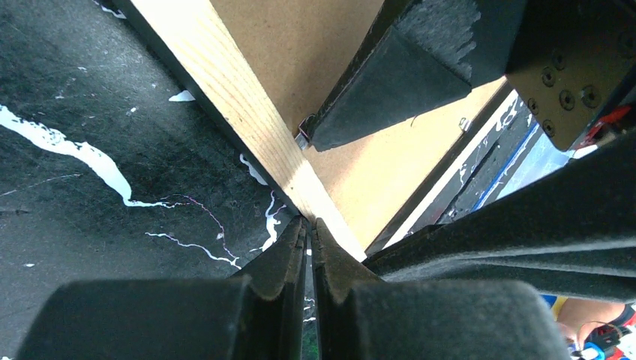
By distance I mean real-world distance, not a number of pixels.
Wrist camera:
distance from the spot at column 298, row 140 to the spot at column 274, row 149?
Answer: 0.9 in.
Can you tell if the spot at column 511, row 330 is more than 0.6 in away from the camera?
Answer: Yep.
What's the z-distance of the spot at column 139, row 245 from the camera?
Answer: 4.6 in.
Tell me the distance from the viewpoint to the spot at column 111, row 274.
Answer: 4.5 in.
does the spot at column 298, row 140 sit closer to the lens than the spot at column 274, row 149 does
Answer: Nope.
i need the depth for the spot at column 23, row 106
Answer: 3.1 in.
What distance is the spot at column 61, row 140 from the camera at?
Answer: 3.4 in.
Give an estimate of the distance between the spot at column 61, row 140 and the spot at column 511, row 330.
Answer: 4.2 in.
